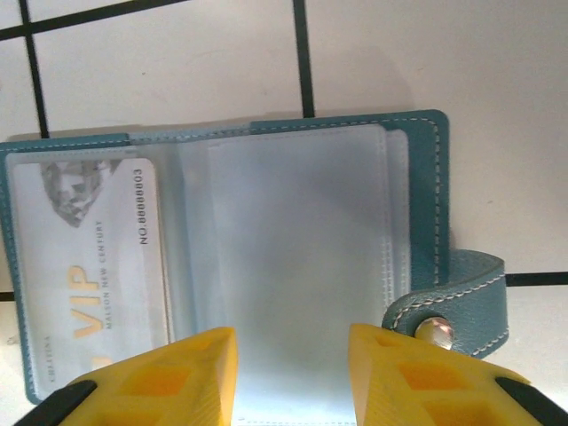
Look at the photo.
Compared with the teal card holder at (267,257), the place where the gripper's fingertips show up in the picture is lower.
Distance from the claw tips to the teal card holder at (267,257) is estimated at 3 cm.
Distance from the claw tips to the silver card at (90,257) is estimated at 8 cm.
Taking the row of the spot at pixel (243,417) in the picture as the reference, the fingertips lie above it.
